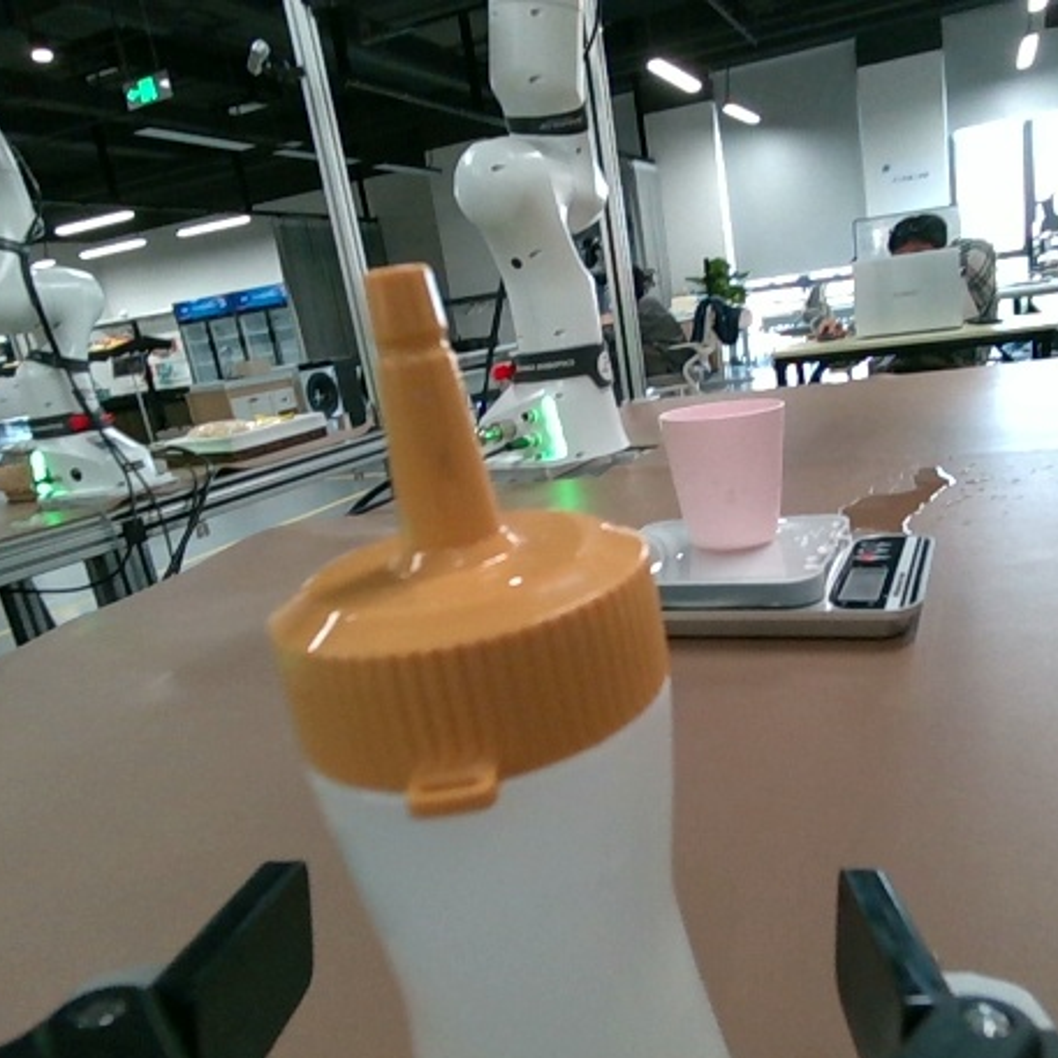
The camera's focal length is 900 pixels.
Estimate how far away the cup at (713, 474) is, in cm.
54.5
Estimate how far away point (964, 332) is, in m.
2.572
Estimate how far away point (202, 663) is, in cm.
59.6
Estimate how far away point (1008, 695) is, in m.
0.404
